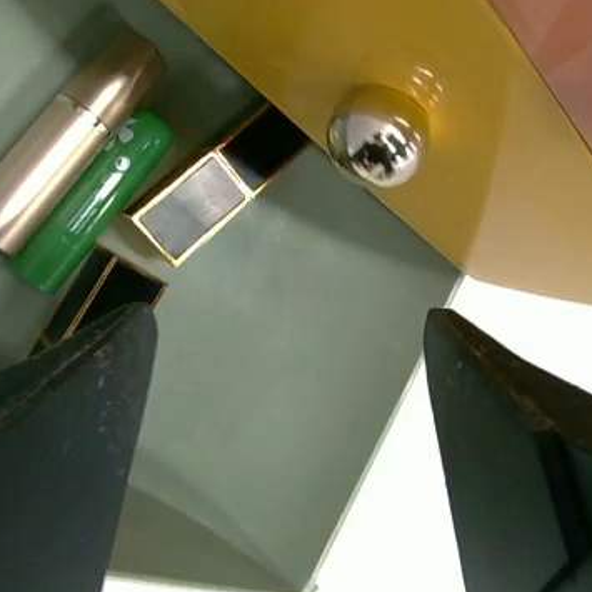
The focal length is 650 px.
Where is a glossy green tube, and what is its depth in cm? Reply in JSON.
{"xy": [99, 204], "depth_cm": 20.9}
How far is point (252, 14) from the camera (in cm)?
13.9
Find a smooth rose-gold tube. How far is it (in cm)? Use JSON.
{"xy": [62, 145], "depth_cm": 20.2}
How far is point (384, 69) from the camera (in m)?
0.135
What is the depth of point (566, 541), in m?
0.068
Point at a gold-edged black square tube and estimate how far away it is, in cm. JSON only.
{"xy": [205, 195], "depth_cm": 22.6}
